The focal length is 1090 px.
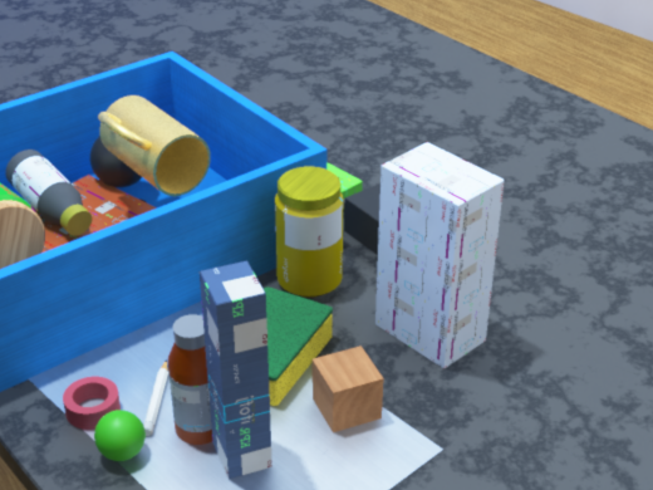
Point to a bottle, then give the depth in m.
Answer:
(48, 191), 1.130 m

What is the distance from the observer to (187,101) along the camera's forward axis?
4.287 ft

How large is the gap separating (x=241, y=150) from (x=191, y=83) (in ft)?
0.358

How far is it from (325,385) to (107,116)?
14.70 inches

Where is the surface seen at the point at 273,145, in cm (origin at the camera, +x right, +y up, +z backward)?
(-5.8, 10.8, -118.5)

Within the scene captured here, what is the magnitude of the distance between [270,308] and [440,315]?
16.3 cm

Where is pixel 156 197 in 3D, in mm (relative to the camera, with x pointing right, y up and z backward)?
(-197, 55, -1267)

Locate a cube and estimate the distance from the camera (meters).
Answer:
(347, 388), 0.934 meters

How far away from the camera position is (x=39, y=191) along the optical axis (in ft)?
3.723

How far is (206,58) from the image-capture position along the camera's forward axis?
158.0cm

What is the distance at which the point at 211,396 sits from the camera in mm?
904

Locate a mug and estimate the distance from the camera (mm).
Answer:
(150, 142), 1106 mm

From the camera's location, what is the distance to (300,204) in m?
1.051

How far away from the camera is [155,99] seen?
4.331 ft

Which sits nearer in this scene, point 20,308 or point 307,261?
point 20,308

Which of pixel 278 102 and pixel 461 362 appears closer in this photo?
pixel 461 362

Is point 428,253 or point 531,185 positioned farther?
point 531,185

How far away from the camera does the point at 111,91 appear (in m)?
1.275

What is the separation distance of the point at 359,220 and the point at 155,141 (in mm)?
236

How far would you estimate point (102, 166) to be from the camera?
1214 mm
